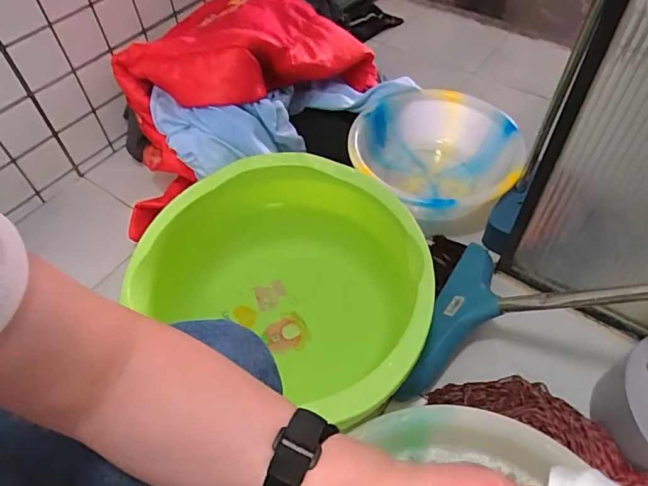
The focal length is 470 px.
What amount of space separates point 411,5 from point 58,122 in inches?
43.11

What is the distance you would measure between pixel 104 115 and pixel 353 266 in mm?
653

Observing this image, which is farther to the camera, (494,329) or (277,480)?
(494,329)

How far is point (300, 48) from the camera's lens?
929mm

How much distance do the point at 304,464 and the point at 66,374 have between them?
0.464 ft

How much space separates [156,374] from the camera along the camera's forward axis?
28.6 cm

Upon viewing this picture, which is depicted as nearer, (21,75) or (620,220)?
(620,220)

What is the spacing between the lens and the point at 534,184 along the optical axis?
0.770 meters

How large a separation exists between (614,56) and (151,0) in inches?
33.95

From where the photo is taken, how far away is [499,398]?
2.395ft

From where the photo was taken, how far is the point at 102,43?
96.6 centimetres

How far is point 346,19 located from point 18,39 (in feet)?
2.648

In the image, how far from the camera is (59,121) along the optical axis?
0.978m

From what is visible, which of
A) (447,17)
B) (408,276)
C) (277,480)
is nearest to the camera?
(277,480)

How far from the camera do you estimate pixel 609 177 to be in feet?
2.205

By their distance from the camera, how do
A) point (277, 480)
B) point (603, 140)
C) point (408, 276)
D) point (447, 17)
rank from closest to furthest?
point (277, 480), point (603, 140), point (408, 276), point (447, 17)

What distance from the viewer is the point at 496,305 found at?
753 mm

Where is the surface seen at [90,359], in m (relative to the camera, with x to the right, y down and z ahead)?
(-0.132, 0.066, 0.268)

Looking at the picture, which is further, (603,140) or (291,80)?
(291,80)

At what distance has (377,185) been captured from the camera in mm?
803

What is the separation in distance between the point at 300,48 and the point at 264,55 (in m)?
0.077

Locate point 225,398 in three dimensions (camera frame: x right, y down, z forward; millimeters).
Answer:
(-60, 95, 288)

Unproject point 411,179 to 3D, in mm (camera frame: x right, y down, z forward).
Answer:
(196, -142, 1063)
